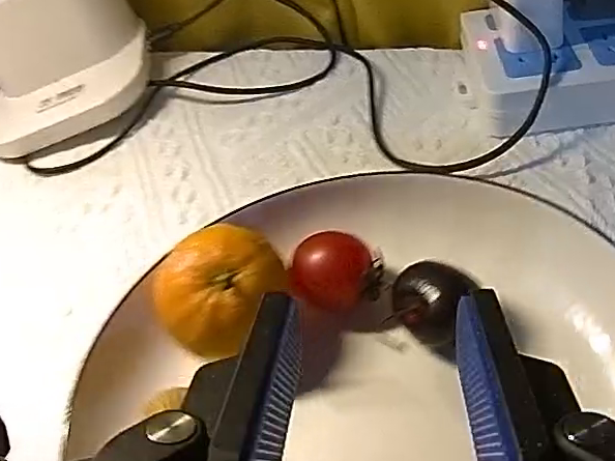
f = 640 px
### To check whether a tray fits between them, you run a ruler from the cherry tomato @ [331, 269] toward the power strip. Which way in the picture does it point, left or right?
Right.

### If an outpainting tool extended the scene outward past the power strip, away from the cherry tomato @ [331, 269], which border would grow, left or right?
Right.

